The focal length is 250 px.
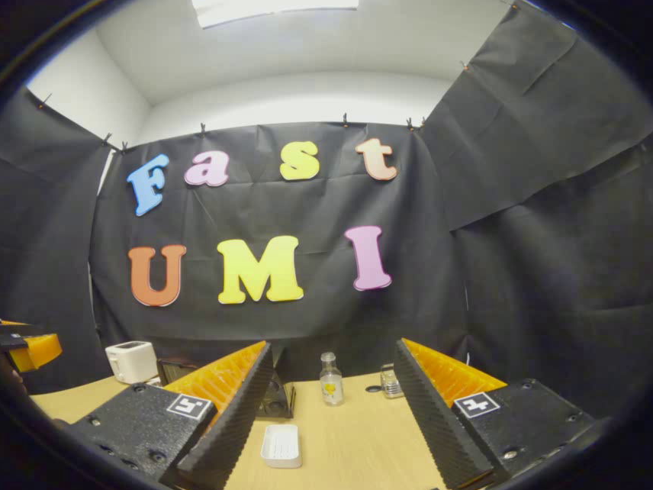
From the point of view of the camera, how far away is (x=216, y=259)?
99.2cm

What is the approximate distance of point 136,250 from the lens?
2.980ft

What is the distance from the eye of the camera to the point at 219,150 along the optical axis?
1.137 metres

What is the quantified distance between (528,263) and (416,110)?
1.858 meters

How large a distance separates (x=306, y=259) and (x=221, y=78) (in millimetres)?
2473

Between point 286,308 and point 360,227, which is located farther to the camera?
point 360,227

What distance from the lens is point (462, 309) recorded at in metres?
0.962

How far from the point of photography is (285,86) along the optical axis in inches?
70.02

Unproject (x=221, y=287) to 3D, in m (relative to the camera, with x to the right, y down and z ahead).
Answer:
(-0.446, 0.203, 0.957)

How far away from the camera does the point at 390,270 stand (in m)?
1.029

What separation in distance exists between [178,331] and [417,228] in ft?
3.995

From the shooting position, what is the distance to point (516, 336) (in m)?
0.626

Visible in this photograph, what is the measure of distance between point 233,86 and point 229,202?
175.4cm

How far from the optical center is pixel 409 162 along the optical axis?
1.203m

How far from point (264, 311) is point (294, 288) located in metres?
0.164

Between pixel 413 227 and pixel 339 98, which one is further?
pixel 339 98

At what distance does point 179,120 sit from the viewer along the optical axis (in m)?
1.618

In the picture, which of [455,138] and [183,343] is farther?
[455,138]

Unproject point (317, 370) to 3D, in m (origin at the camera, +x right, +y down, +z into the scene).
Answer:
(-0.037, 0.590, 0.891)

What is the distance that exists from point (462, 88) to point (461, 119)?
20.7 cm

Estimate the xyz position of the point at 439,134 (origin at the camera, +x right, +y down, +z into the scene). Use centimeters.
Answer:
(60.3, -67.7, 109.1)

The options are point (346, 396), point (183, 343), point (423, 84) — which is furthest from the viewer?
point (423, 84)

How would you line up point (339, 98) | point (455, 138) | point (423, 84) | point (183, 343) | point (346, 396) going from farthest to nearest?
point (423, 84)
point (339, 98)
point (455, 138)
point (183, 343)
point (346, 396)
